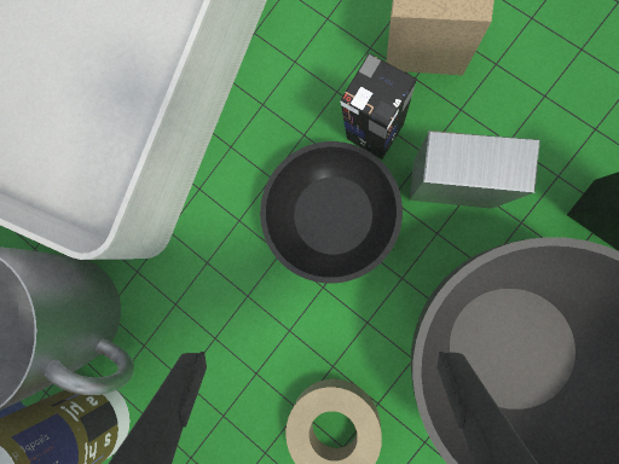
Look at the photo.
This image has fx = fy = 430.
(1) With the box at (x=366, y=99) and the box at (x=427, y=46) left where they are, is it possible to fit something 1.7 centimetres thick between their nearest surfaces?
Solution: yes
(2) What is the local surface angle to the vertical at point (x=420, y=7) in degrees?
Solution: 90 deg
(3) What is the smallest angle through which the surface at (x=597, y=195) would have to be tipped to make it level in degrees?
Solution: 90 deg
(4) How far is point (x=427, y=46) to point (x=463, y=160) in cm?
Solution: 9.0 centimetres
